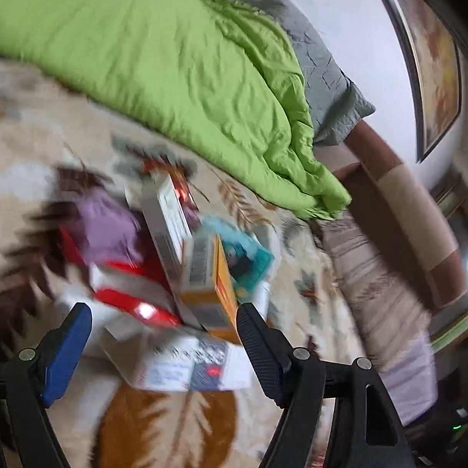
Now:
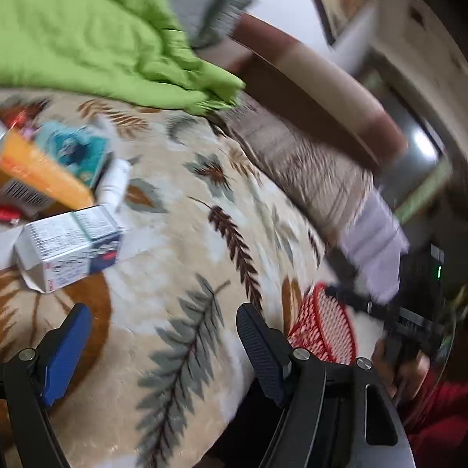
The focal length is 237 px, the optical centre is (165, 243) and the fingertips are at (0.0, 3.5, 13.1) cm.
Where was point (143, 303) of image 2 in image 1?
[257, 429]
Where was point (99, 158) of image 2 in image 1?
[258, 277]
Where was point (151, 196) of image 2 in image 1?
[273, 321]
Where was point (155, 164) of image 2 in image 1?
[280, 282]
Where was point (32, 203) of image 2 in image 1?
[213, 324]
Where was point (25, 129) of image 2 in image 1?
[185, 207]
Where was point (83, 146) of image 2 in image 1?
[249, 261]
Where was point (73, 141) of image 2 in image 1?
[241, 252]
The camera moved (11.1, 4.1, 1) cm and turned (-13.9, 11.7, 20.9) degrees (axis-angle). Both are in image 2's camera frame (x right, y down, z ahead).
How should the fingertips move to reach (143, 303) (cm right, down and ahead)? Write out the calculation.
In image 1: (257, 429)
Lens distortion: too large to triangulate
Estimated depth ≈ 19.2 cm
Right of the camera = (x − centre x) × depth / focal length = (143 − 165) × 19.2 / 237 = -1.8 cm
Down from the camera = (y − centre y) × depth / focal length = (303 − 243) × 19.2 / 237 = 4.9 cm
Offset = (right, down, depth) − fingertips = (-1.8, 4.9, 19.2) − (0.0, 3.5, 13.1) = (-1.8, 1.4, 6.1) cm
If I closed now, would that point be between the fingertips? no
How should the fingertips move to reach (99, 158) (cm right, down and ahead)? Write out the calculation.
In image 1: (258, 277)
Lens distortion: too large to triangulate
Estimated depth ≈ 22.0 cm
Right of the camera ≈ -6.6 cm
Down from the camera ≈ -8.6 cm
Offset = (right, down, depth) − fingertips = (-6.6, -8.6, 22.0) − (0.0, 3.5, 13.1) = (-6.6, -12.1, 8.9) cm
If I closed now, would that point be between the fingertips? no
